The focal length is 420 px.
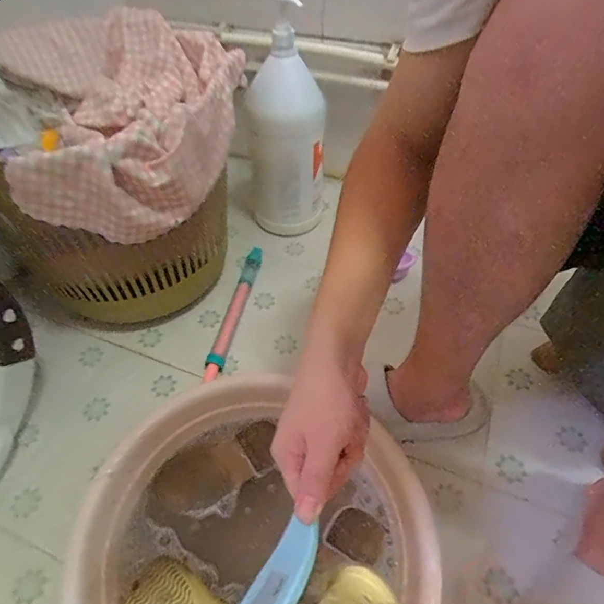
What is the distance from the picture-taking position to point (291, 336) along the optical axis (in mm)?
728

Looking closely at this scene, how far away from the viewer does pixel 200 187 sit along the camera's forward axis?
1.814 ft

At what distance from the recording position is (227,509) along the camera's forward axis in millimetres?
472

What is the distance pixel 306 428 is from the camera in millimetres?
324

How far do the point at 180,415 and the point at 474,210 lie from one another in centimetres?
37.7

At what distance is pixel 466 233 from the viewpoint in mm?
341

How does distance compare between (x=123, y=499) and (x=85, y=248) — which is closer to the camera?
(x=123, y=499)

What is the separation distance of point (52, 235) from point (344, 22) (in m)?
0.604

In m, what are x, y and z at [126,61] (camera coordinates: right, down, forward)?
(-0.279, -0.380, 0.673)

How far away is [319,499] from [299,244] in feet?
2.030

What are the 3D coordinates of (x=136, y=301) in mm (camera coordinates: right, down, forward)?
(-261, 0, 650)

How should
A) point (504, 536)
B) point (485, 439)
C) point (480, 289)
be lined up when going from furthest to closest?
point (485, 439)
point (504, 536)
point (480, 289)

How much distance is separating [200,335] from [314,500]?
1.564 ft

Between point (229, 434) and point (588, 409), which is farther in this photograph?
point (588, 409)

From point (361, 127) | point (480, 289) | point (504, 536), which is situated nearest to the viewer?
point (480, 289)

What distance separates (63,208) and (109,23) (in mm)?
387

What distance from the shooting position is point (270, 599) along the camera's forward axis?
261 millimetres

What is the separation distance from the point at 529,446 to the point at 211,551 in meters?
0.459

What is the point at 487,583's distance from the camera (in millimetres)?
492

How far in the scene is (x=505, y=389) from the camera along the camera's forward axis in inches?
26.18

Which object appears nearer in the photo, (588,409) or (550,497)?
(550,497)

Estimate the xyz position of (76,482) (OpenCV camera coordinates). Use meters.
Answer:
(-0.315, 0.251, 0.562)

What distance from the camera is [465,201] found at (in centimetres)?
31.9
